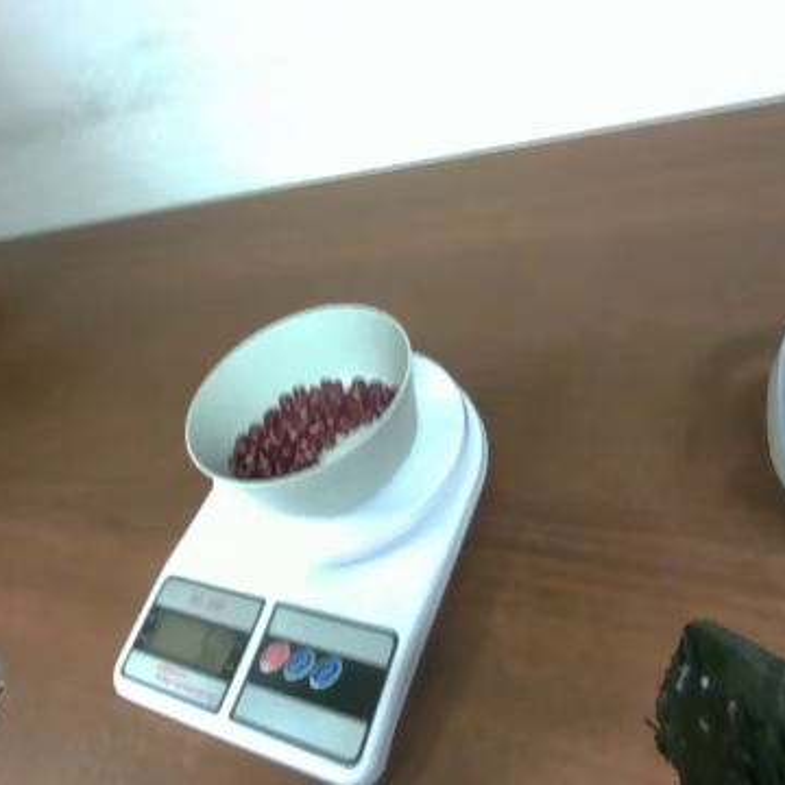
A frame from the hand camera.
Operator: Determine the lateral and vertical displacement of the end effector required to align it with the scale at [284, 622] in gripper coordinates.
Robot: Left by 2.4cm, then down by 16.5cm
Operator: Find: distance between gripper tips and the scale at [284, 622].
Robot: About 24.9cm
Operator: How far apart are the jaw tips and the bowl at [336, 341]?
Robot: About 30.2cm
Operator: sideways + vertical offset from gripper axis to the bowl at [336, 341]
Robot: Left by 0.1cm, then down by 6.6cm
